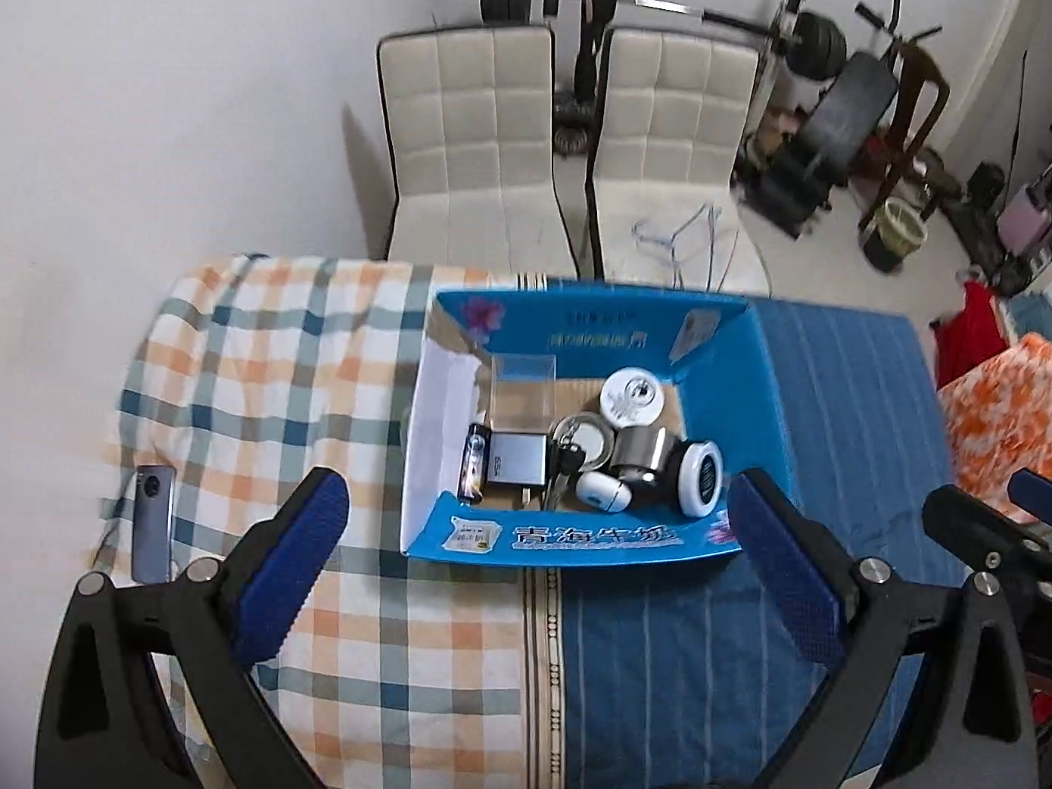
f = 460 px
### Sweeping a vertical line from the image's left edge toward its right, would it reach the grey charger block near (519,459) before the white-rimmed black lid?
Yes

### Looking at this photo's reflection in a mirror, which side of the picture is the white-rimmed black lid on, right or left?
Left

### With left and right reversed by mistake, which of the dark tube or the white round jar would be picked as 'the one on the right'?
The dark tube

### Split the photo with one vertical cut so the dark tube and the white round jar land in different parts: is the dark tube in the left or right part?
Left

